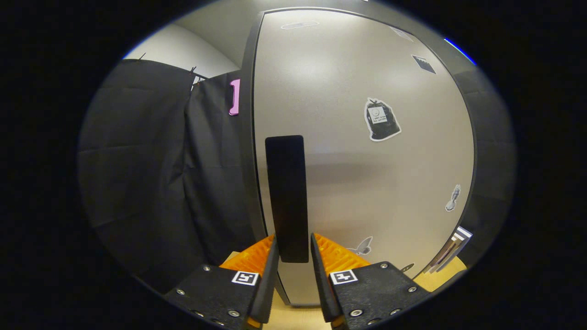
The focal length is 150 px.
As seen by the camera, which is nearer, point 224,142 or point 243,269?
point 243,269

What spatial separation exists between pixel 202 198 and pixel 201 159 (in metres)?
0.240

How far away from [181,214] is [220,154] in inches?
17.29

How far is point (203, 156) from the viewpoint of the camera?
687 mm

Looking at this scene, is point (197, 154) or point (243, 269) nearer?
point (243, 269)

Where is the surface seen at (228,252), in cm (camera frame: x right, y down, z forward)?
(-39.7, 53.5, 67.0)

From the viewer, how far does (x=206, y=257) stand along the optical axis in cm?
64.0

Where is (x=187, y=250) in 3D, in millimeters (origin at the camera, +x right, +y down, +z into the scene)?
(-618, 505, 547)

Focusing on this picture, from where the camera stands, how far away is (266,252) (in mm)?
105

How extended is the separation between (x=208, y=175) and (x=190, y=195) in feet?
0.556

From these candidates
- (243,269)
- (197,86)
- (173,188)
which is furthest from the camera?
(197,86)

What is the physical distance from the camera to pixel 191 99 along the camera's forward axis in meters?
0.704

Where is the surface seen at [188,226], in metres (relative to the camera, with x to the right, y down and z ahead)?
(-0.604, 0.347, 0.608)

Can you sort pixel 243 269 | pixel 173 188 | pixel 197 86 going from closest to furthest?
pixel 243 269 → pixel 173 188 → pixel 197 86

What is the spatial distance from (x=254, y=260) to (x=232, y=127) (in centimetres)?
80.8

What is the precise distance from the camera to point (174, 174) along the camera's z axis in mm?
598

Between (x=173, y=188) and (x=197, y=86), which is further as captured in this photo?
(x=197, y=86)

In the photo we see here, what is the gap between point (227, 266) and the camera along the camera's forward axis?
0.247 ft

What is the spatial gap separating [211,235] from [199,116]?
803 mm

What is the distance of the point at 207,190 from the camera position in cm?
67.3

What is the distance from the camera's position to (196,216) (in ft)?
2.135

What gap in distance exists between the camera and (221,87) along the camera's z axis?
76.0 cm

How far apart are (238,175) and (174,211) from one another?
1.428 ft
